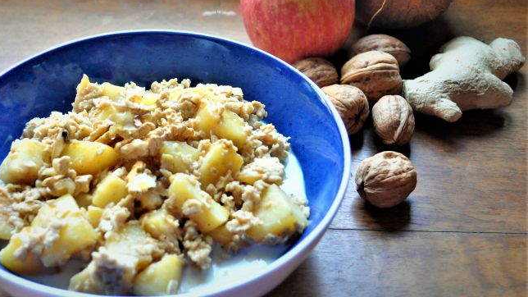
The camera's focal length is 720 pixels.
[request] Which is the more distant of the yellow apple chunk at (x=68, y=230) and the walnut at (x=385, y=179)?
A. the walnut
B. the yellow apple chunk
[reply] A
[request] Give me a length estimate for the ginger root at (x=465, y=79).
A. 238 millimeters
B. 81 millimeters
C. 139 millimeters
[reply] B
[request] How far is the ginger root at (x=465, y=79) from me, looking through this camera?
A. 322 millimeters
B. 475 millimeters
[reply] B
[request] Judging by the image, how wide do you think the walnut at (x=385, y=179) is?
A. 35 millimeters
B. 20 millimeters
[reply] A
